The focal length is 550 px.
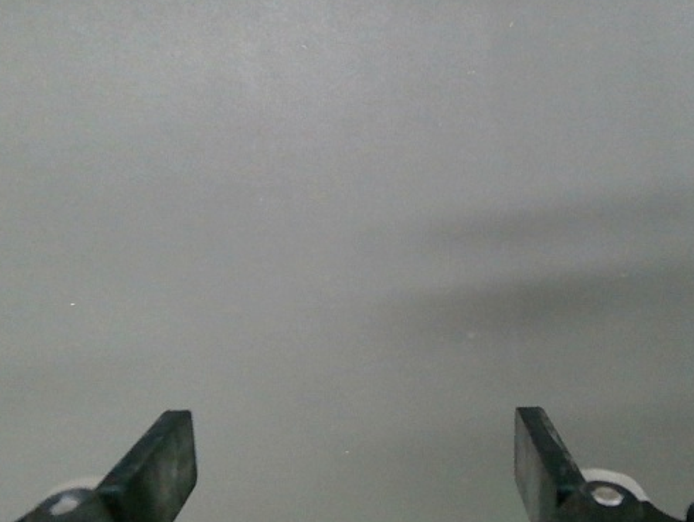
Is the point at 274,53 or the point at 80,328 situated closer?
the point at 274,53

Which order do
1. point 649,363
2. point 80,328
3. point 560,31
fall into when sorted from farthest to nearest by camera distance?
point 80,328 > point 649,363 > point 560,31

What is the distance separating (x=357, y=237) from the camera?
1.724 ft

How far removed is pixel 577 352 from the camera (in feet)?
1.760

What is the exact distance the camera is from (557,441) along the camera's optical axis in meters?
0.127

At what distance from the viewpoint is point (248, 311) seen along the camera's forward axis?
558mm

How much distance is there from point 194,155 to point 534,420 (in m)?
0.448

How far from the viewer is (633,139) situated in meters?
0.473

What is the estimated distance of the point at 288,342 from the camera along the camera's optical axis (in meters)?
0.563

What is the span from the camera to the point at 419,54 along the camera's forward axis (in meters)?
0.473

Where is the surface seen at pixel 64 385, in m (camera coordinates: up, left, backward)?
(-0.129, 0.294, -0.602)

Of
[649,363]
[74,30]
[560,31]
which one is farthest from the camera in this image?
[649,363]

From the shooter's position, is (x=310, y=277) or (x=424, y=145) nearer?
(x=424, y=145)

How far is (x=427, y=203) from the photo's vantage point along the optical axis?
509 mm

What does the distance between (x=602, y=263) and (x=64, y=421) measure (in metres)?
0.581

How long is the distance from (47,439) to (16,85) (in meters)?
0.367

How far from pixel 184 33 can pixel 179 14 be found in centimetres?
1.6

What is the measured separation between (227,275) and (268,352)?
8.9cm

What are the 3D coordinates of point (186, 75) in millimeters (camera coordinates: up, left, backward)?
(167, 144, -499)

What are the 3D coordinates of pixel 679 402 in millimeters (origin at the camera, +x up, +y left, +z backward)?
(-145, -340, -540)

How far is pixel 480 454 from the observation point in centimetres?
57.9

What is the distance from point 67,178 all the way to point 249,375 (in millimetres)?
260
